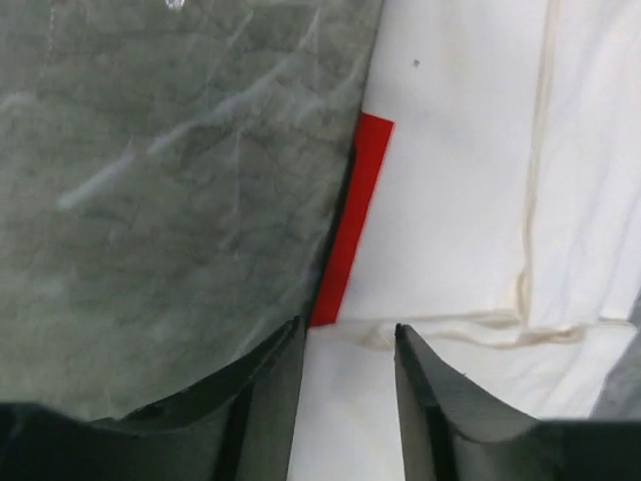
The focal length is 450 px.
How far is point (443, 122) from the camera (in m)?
0.183
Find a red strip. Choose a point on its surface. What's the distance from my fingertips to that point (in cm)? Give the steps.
Where the fingertips would meet: at (348, 332), depth ≈ 14.9 cm
Red strip: at (373, 129), depth ≈ 16.8 cm
Ahead = object depth - fingertip depth = 16.8 - 14.9 = 1.9 cm
Right of the fingertips ≈ 0.9 cm
Down from the fingertips ≈ -7.3 cm
Total distance = sqrt(ahead^2 + right^2 + down^2) = sqrt(1.9^2 + 0.9^2 + (-7.3)^2) = 7.6 cm
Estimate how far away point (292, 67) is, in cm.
14.4
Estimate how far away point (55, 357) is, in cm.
14.5
